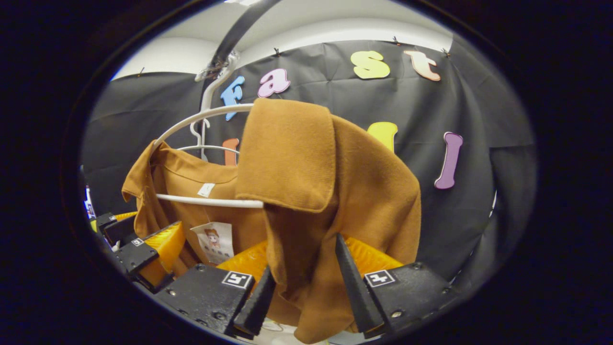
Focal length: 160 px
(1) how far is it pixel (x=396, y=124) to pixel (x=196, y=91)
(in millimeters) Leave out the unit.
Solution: 1362
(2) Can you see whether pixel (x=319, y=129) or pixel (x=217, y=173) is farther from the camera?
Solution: pixel (x=217, y=173)
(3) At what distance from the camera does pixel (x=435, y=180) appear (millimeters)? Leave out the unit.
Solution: 492
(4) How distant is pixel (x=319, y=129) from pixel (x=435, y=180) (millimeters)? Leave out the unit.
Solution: 675
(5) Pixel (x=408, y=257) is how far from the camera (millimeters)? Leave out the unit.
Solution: 102
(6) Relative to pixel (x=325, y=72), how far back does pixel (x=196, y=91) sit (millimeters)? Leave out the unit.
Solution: 143
